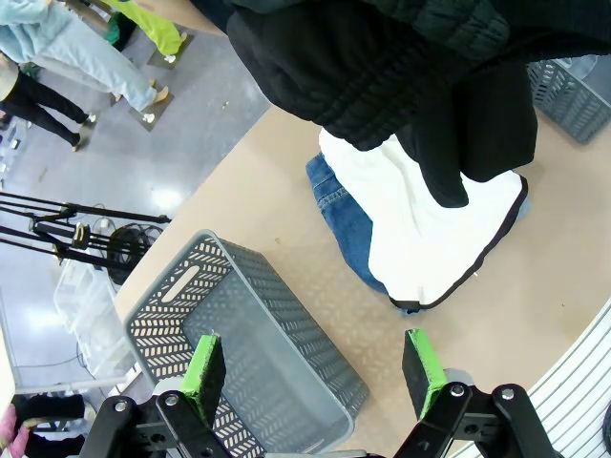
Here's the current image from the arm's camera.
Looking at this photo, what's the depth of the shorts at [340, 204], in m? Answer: Maybe 0.466 m.
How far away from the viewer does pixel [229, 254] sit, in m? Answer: 0.417 m from the camera.
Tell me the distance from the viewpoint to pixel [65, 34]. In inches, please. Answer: Its depth is about 46.9 in.
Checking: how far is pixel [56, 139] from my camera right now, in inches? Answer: About 103.8 in.
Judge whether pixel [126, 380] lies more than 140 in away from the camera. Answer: no
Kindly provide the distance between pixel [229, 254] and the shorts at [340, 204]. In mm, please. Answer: Roughly 162 mm in a straight line.
